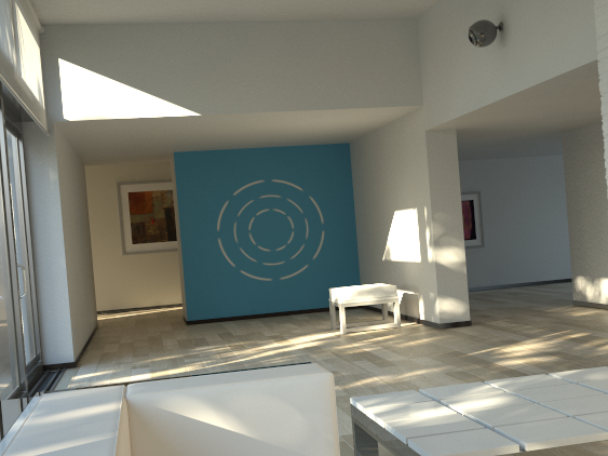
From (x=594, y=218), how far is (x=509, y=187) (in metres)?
4.28

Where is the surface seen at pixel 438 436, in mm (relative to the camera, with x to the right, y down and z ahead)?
(457, 706, 3208)

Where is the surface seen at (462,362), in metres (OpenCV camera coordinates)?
(1.17, 0.99, 6.95)

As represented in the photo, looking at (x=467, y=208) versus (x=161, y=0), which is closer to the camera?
(x=161, y=0)

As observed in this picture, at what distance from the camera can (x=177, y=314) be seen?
1432cm

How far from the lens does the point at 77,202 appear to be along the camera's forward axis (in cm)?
1115

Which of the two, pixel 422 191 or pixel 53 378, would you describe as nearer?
pixel 53 378

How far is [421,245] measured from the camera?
974cm

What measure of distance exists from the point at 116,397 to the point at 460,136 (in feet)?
26.9

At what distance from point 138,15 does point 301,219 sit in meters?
4.58

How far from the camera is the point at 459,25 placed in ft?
26.7

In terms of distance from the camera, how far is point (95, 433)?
6.47ft

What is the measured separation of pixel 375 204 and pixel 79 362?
4.11 meters

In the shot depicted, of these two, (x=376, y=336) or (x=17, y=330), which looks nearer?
(x=17, y=330)

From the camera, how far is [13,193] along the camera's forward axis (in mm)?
8052

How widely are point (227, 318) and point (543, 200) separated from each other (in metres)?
5.23

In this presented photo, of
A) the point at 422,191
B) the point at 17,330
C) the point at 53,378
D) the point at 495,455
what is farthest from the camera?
the point at 422,191

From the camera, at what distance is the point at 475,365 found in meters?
6.73

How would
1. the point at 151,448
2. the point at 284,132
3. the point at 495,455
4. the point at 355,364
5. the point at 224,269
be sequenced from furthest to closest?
the point at 224,269 > the point at 284,132 > the point at 355,364 > the point at 495,455 > the point at 151,448

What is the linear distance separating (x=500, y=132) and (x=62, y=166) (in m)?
4.43

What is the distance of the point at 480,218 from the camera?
14133mm

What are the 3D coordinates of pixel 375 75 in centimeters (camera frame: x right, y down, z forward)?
(69, -147, 926)

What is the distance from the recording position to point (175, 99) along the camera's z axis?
894 cm
